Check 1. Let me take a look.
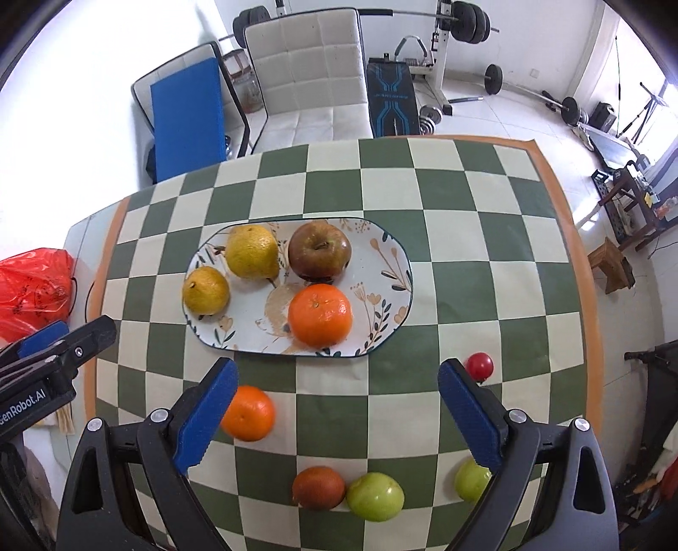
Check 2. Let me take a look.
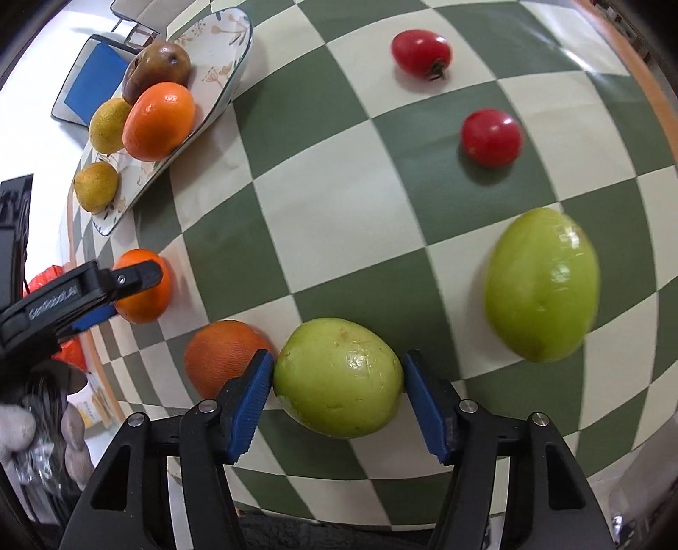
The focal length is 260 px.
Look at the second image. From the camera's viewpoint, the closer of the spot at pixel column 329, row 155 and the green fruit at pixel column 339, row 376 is the green fruit at pixel column 339, row 376.
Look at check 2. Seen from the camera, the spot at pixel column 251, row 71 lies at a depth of 5.3 in.
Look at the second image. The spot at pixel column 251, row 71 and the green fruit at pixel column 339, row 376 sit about 8.0 in from each other.
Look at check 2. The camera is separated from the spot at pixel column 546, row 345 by 3.0 in.
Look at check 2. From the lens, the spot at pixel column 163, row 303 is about 6.3 in away.
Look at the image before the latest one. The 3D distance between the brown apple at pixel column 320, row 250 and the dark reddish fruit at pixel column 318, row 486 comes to 9.1 in.
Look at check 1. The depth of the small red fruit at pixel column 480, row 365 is 9.3 in.
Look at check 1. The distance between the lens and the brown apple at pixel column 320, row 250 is 9.8 in.
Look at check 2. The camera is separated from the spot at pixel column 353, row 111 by 4.7 in.
